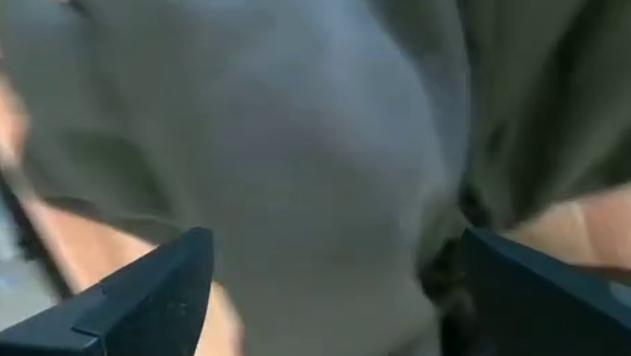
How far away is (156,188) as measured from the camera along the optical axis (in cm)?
25.8

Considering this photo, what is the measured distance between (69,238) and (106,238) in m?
0.029

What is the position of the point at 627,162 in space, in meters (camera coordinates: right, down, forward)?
(0.157, -0.008, 0.231)

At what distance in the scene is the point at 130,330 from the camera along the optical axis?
6.5 cm

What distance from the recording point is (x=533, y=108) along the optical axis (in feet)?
0.758

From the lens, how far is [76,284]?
0.316 m

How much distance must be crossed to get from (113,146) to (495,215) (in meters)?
0.220

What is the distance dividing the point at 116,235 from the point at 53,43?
0.129 meters

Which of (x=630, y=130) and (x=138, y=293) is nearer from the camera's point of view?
(x=138, y=293)

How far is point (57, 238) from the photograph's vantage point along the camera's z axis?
30.5cm

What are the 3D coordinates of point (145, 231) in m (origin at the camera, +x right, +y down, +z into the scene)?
(-0.110, 0.034, 0.283)

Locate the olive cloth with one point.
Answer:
(303,126)

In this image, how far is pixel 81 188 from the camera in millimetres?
267

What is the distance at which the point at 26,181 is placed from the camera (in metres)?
0.287

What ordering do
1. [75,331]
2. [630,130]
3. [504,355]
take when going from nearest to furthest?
[75,331]
[504,355]
[630,130]

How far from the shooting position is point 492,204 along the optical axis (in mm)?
248

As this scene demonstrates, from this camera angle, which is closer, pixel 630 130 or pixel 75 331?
pixel 75 331

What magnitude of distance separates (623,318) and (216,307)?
26.7 centimetres
